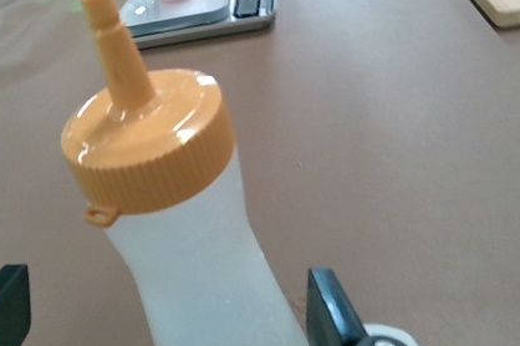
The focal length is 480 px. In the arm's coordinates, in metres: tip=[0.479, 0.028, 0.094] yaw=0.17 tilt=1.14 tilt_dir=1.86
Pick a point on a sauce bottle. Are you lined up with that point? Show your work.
Sauce bottle: pixel (195, 281)
Going straight down, the gripper lands at: (172, 278)
Offset right in the image ≈ 0.010 m
Offset up in the image ≈ -0.007 m
Image right, in the arm's axes = (cos(yaw), sin(yaw)) = (cos(0.17), sin(0.17)) = (0.986, 0.169)
Image up, in the arm's axes = (-sin(yaw), cos(yaw)) = (-0.169, 0.986)
Move = offset right × image right + offset up × image up = 0.010 × (0.986, 0.169) + (-0.007) × (-0.169, 0.986) = (0.011, -0.005) m
Target = tip + move = (0.479, 0.028) + (0.011, -0.005) = (0.490, 0.023) m
Length of the move = √(0.011² + (-0.005)²) = 0.012 m
Lined up (within 0.02 m)? 0.012 < 0.02, so yes
